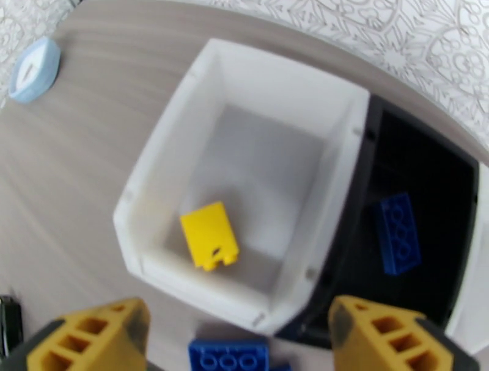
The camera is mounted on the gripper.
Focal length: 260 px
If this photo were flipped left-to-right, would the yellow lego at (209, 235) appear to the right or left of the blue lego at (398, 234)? right
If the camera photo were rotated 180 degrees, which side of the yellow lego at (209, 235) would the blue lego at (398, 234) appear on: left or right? left
